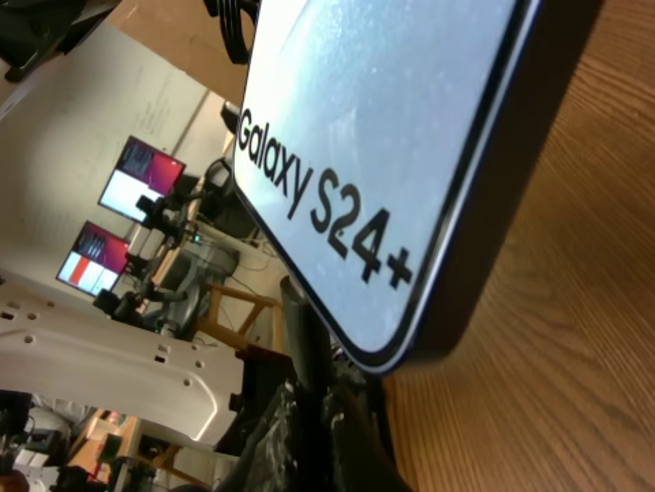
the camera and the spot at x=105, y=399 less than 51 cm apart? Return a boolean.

true

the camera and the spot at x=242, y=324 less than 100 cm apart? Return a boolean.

false

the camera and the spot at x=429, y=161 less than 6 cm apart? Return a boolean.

true

